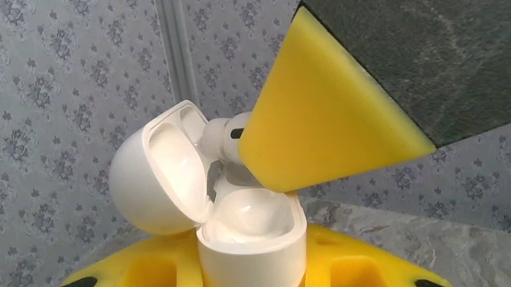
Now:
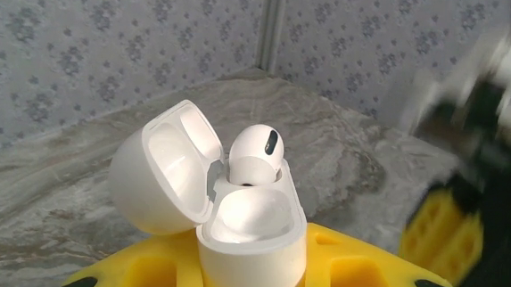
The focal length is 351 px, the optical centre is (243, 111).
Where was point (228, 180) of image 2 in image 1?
moved
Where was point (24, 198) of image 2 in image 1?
out of view
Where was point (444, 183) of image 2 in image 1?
moved
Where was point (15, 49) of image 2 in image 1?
out of view
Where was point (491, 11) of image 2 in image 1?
hidden
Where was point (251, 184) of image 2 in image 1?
moved
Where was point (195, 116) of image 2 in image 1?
moved
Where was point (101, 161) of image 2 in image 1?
out of view
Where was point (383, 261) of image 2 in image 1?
on the gripper
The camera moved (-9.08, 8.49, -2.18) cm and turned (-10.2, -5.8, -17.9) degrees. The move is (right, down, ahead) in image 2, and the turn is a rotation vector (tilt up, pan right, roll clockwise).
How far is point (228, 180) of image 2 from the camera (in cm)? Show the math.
Match in image 1: it moved, so can't triangulate
Depth by eye ≈ 8.2 cm
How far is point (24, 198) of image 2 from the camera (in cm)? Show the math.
Match in image 1: out of view, so can't triangulate
Depth by eye ≈ 41.7 cm
